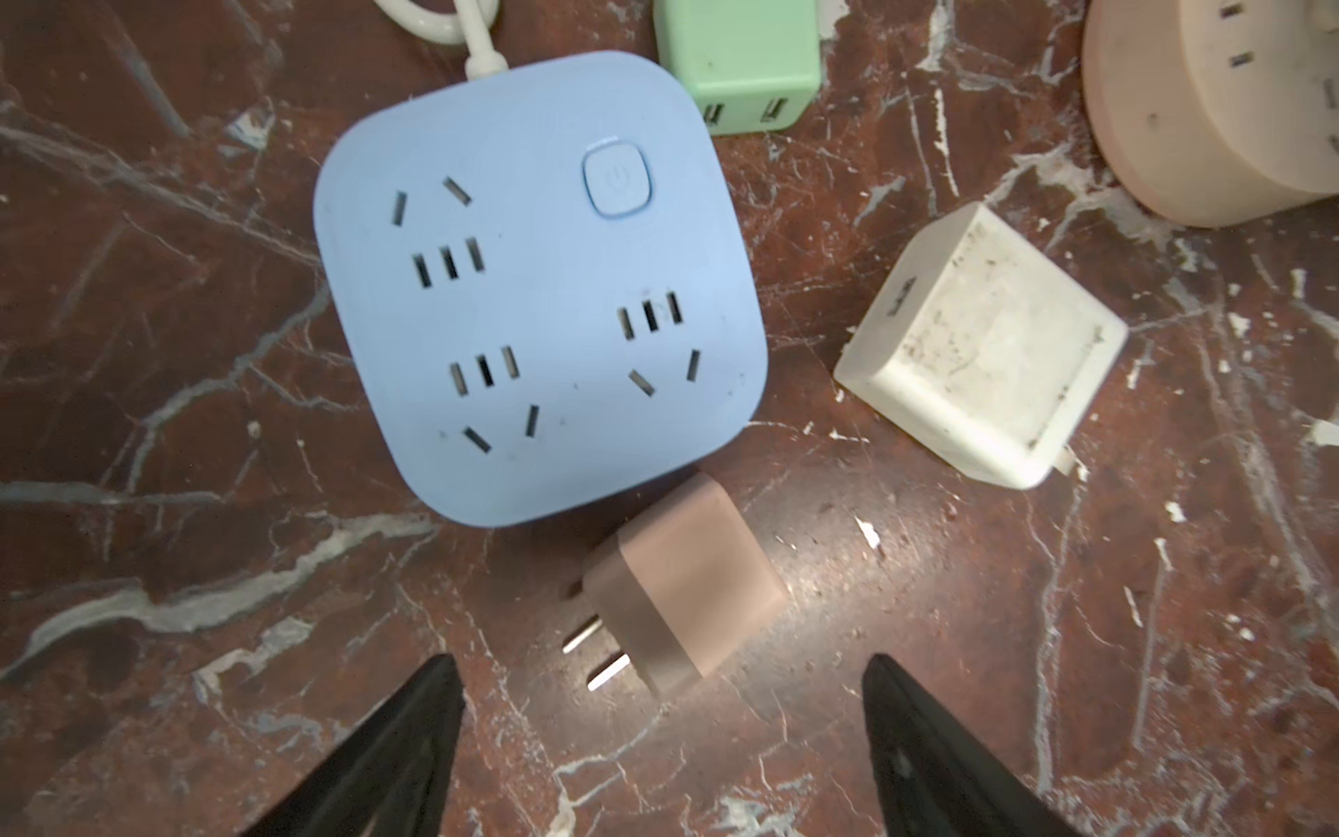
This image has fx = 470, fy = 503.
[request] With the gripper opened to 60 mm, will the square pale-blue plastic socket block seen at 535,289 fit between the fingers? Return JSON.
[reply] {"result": false}
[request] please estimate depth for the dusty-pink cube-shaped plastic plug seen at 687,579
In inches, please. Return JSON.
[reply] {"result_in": 5.0}
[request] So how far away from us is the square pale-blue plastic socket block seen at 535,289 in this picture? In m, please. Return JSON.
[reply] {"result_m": 0.114}
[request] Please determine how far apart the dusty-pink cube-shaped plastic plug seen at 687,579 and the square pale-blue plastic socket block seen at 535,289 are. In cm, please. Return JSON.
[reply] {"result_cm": 8.1}
